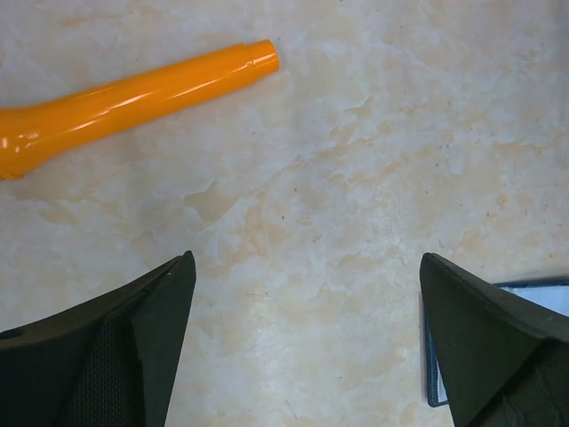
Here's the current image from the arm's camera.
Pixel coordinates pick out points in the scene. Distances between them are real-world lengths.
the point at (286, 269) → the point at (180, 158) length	12 centimetres
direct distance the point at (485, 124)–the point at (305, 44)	18 centimetres
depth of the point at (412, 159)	33 centimetres
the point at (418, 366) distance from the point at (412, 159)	19 centimetres
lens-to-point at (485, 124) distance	34 centimetres
